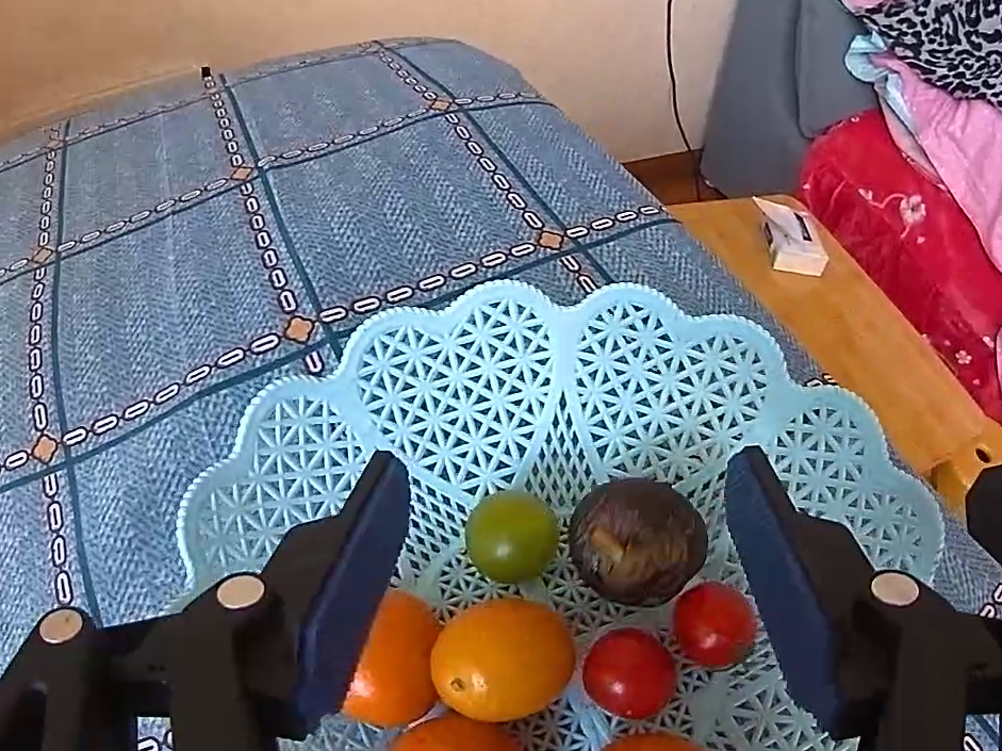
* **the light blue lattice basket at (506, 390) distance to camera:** 22.1 cm
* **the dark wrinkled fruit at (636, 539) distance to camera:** 18.8 cm
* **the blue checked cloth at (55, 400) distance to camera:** 21.6 cm
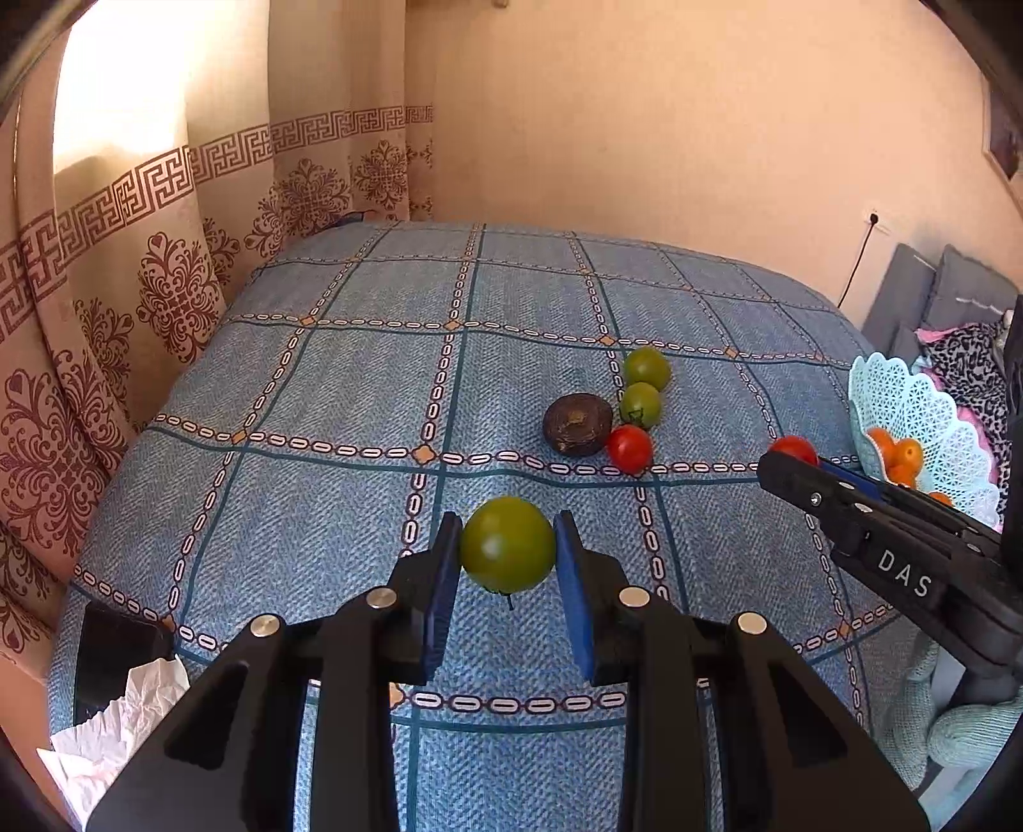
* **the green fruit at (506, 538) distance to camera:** 10.7 cm
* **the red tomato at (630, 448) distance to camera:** 21.5 cm
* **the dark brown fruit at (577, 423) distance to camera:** 22.1 cm
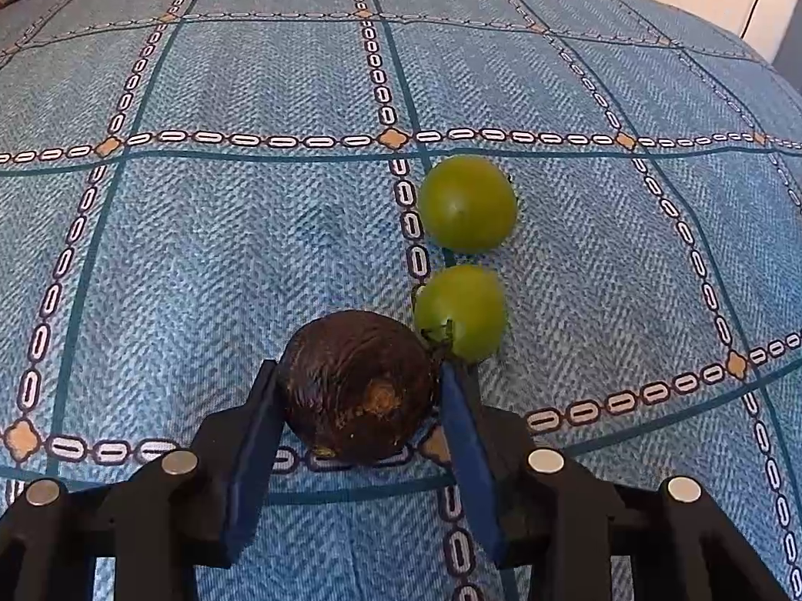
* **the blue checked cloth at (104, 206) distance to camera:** 16.4 cm
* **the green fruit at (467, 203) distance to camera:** 15.0 cm
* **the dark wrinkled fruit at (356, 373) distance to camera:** 10.8 cm
